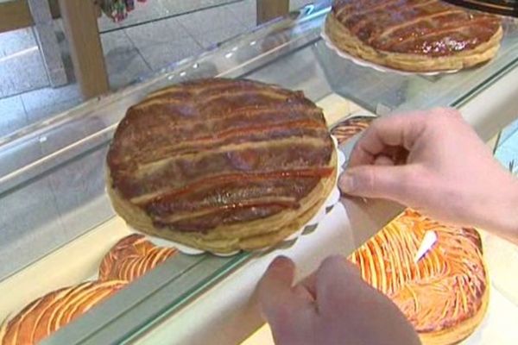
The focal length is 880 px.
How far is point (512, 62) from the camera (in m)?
1.011
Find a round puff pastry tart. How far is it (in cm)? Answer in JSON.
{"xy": [221, 165], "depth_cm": 78.4}
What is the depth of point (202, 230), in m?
0.753
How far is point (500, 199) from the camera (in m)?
0.851
